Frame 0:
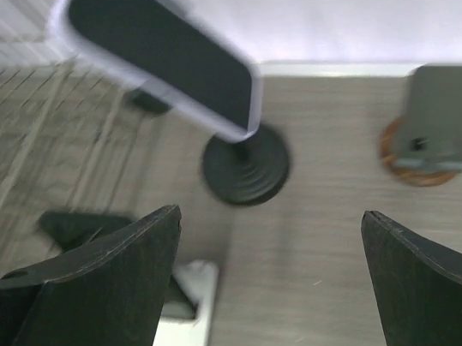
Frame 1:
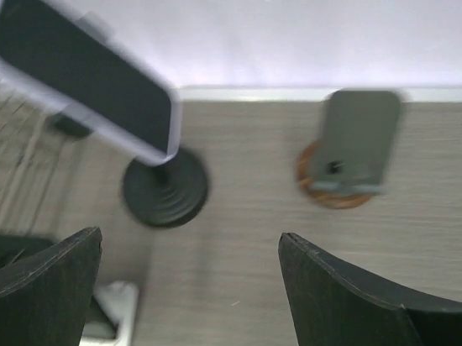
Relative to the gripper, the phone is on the left.
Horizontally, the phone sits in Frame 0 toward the left.
